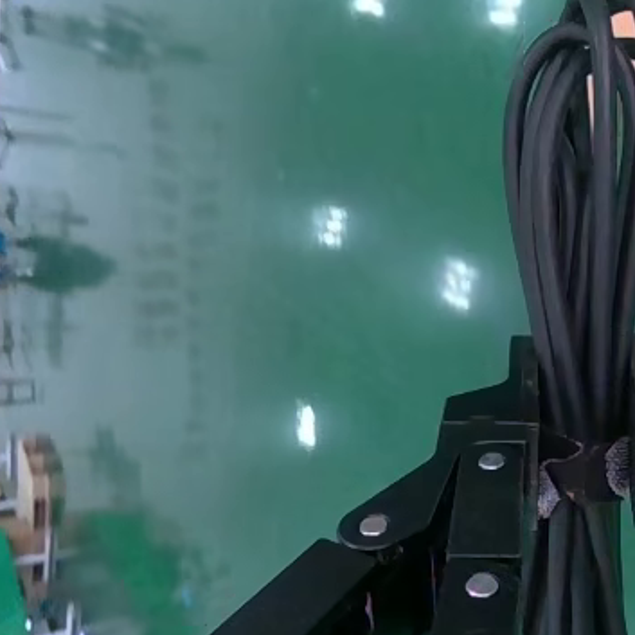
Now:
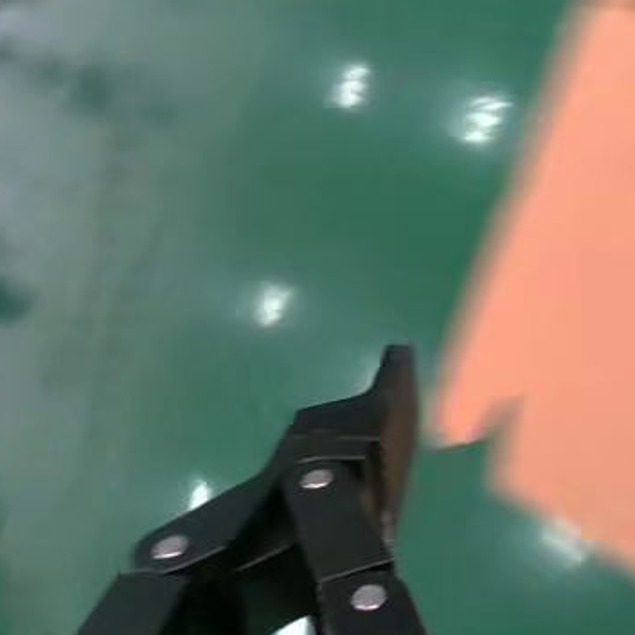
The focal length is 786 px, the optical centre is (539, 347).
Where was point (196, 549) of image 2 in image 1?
on the gripper
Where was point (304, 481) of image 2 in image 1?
on the gripper
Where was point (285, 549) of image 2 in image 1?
on the gripper
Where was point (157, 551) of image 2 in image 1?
on the gripper
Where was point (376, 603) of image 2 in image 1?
on the gripper
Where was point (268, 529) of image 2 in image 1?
on the gripper
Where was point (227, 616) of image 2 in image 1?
on the gripper
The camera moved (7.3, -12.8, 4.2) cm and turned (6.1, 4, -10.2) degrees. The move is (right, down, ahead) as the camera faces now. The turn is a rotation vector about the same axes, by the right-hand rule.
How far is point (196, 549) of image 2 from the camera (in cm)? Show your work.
Match in image 1: it moves with the camera, so can't triangulate
Depth ≈ 10.2 cm
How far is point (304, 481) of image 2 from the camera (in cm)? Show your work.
Match in image 1: it moves with the camera, so can't triangulate
Depth ≈ 11.4 cm
